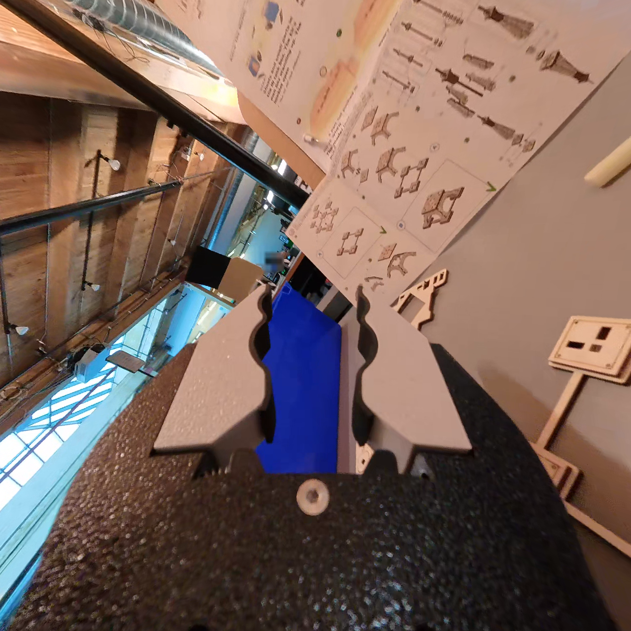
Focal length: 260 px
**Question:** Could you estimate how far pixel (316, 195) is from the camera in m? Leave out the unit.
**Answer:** 0.32

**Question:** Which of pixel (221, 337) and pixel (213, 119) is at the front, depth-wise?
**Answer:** pixel (221, 337)

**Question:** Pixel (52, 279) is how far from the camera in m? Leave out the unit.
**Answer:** 3.68

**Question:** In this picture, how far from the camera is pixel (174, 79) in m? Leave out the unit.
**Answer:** 3.05

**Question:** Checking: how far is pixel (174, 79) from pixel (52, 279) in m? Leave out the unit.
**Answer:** 3.07

